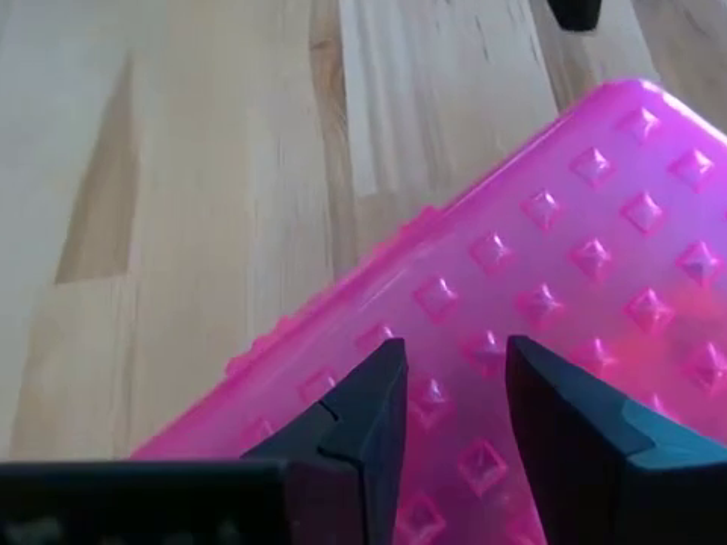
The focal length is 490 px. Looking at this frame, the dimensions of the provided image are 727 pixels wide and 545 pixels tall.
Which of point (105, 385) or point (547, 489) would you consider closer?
point (547, 489)

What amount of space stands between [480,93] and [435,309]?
0.118m

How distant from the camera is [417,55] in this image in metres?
0.206

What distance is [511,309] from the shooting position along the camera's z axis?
111 mm

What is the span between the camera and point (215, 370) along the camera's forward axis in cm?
17.8

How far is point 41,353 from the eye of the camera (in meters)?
0.194

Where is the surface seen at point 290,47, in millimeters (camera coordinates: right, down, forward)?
(-32, -99, 220)

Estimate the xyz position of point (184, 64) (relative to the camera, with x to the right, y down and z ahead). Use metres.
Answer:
(-0.080, -0.094, 0.229)

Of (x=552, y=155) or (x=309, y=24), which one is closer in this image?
(x=552, y=155)

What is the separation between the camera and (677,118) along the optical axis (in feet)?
0.389

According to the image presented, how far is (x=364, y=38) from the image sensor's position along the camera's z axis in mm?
214

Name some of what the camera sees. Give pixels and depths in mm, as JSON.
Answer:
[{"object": "lid", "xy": [652, 259], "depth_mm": 109}]

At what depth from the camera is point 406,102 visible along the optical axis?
19.9 centimetres

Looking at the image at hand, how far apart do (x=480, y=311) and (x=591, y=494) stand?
5.4 cm

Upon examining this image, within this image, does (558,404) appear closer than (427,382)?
Yes

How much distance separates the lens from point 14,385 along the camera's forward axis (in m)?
0.192

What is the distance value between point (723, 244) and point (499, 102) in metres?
0.108

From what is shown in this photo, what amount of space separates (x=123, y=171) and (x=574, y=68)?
0.191 m
